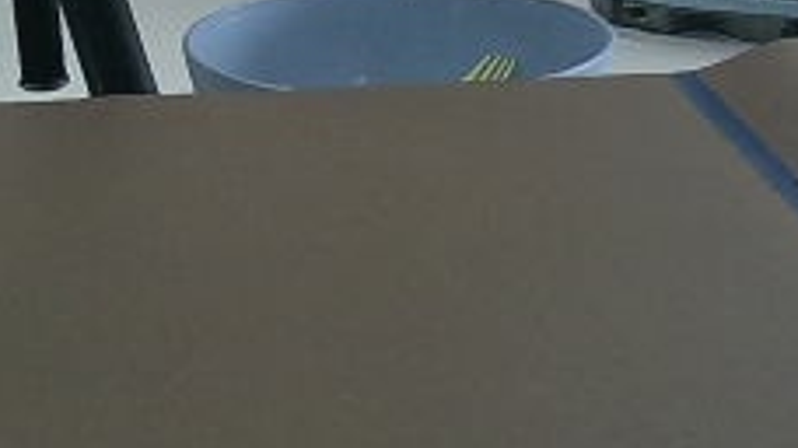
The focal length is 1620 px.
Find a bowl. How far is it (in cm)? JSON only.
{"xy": [365, 33], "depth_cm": 83.3}
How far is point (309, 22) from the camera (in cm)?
82.6
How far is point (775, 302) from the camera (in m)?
0.461
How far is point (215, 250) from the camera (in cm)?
51.2
